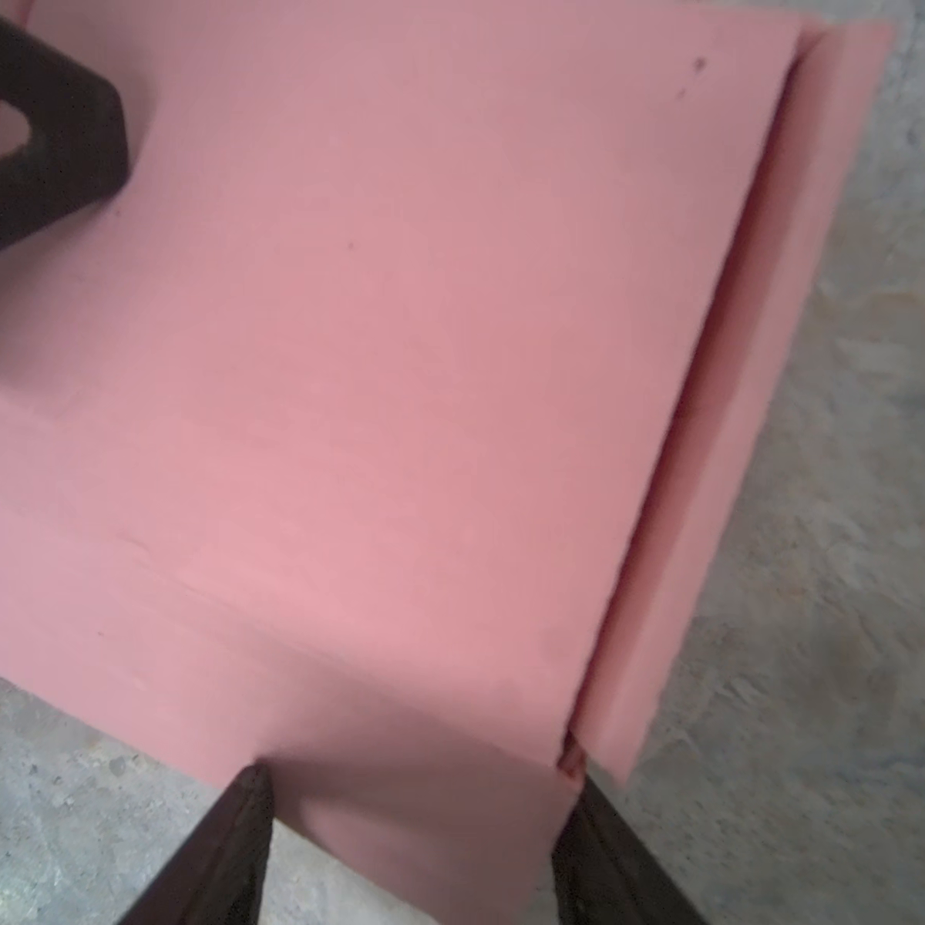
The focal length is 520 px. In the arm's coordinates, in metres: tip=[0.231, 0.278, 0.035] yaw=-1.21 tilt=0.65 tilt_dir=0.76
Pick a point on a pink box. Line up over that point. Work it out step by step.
Pink box: pixel (328, 321)
Spot straight below the gripper: (393, 796)
Offset right in the image ≈ -0.004 m
Offset up in the image ≈ 0.075 m
Image right, in the arm's axes = (cos(yaw), sin(yaw)) = (cos(-1.21), sin(-1.21)) = (0.353, -0.936)
Image up, in the arm's axes = (-sin(yaw), cos(yaw)) = (0.936, 0.353)
Move = offset right × image right + offset up × image up = -0.004 × (0.353, -0.936) + 0.075 × (0.936, 0.353) = (0.069, 0.030) m
New position = tip + move = (0.231, 0.278) + (0.069, 0.030) = (0.300, 0.308) m
Length of the move = √(0.069² + 0.030²) = 0.075 m
Already lined up (within 0.02 m)? 0.075 ≥ 0.02, so no
